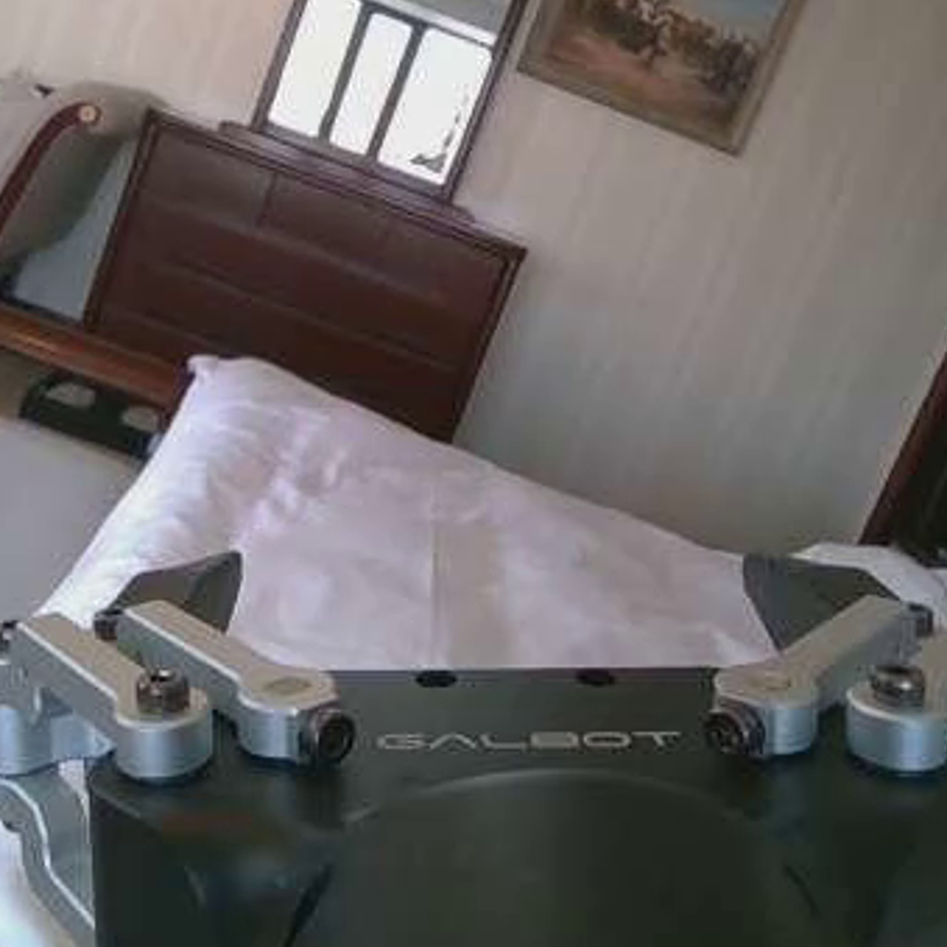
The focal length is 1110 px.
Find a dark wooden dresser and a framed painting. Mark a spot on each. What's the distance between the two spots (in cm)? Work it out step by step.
Dark wooden dresser: pixel (272, 252), depth ≈ 321.4 cm
Framed painting: pixel (663, 26), depth ≈ 360.1 cm
Difference across the image ≈ 144.1 cm
Depth difference = 360.1 - 321.4 = 38.7 cm
Distance = √(difference across the image² + depth difference²) = √(144.1² + 38.7²) = 149.2 cm
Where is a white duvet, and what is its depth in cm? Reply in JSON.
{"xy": [395, 551], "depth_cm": 122.6}
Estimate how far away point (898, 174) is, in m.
3.706
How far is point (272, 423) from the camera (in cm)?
154.3
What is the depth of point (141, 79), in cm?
358.1
